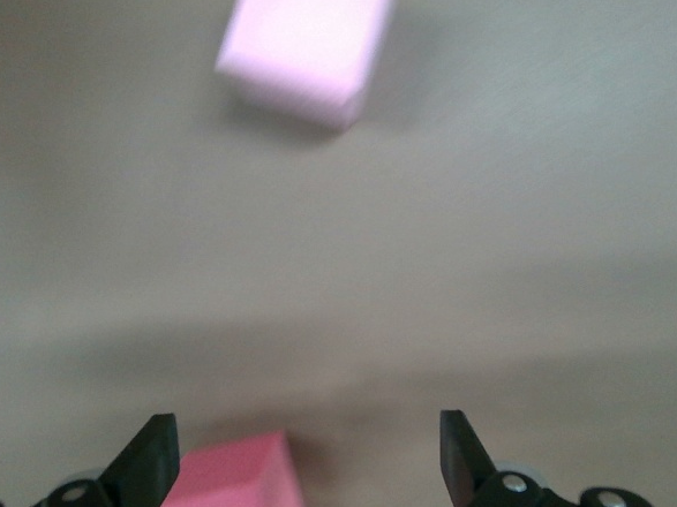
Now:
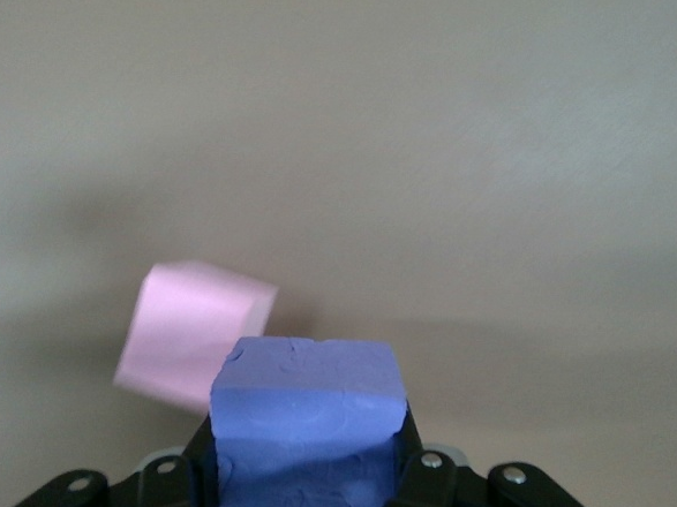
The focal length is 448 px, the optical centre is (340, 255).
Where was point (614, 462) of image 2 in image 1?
out of view
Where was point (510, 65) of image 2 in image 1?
out of view
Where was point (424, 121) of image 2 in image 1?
out of view
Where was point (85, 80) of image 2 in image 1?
out of view
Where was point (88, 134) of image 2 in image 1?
out of view
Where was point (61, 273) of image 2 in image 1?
[106, 17]
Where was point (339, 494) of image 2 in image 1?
out of view
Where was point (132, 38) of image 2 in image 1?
out of view
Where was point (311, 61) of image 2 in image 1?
out of view
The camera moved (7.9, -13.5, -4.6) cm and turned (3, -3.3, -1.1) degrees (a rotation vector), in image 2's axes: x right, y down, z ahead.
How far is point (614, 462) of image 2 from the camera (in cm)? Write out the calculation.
Same point in image 1: out of view, so can't triangulate
Depth ≈ 27.5 cm
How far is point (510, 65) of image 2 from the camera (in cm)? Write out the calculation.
Same point in image 1: out of view, so can't triangulate
Depth ≈ 27.2 cm
